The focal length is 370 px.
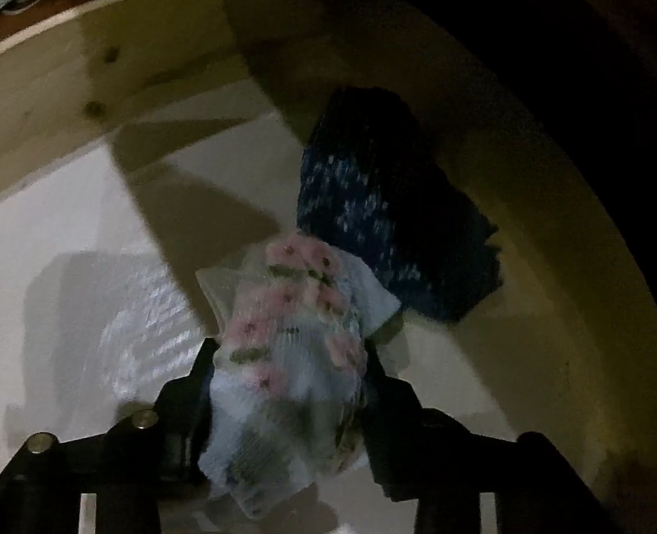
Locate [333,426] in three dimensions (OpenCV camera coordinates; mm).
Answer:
(2, 43, 93)

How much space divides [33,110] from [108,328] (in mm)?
105

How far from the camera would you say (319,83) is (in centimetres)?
19.8

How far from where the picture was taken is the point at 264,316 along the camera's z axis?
0.331ft

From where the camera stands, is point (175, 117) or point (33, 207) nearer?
point (33, 207)

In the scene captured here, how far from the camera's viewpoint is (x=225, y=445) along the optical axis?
0.254ft

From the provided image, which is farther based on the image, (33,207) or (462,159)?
(462,159)

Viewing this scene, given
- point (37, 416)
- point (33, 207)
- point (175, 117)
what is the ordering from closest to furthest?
point (37, 416)
point (33, 207)
point (175, 117)

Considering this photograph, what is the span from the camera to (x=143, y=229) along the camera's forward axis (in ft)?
0.46

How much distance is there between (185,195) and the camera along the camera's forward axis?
0.15m

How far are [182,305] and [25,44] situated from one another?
12.8 cm

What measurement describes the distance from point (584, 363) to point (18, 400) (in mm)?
278

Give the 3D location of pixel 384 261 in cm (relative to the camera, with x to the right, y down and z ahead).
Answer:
(2.2, -0.2, 14.1)

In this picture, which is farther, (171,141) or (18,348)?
(171,141)

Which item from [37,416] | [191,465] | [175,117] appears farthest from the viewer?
[175,117]

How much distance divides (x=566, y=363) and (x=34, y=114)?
0.30m

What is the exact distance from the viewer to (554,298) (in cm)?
16.8

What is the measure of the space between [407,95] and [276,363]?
0.506 ft

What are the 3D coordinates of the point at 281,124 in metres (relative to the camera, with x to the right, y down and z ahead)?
(-0.023, -0.074, 0.179)

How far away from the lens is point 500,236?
17.7 cm

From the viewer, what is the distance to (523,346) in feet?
0.56

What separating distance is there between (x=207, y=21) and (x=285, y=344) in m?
0.15

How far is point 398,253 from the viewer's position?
139 millimetres
